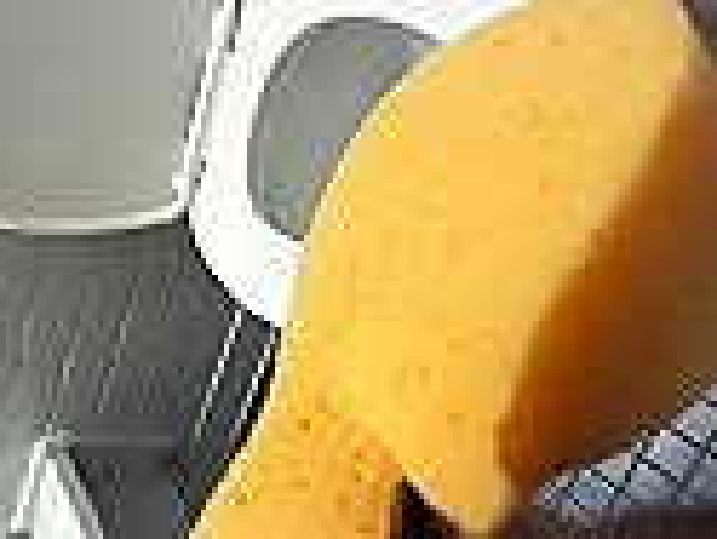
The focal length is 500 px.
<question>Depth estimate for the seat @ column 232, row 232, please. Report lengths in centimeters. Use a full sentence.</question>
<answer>The camera sees the seat @ column 232, row 232 at a depth of 54.2 centimeters.</answer>
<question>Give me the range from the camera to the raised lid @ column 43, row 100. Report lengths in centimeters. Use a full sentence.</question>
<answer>The raised lid @ column 43, row 100 has a depth from the camera of 51.1 centimeters.</answer>
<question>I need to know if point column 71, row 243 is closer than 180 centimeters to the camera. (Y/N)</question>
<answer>Y</answer>
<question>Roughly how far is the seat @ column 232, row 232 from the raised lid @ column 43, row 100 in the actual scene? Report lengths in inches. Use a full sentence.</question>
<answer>The distance of the seat @ column 232, row 232 from the raised lid @ column 43, row 100 is about 9.0 inches.</answer>
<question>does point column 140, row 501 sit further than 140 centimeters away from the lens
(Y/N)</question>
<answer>N</answer>
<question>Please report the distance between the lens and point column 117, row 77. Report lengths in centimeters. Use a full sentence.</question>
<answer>Point column 117, row 77 appears at a camera distance of 54.2 centimeters.</answer>
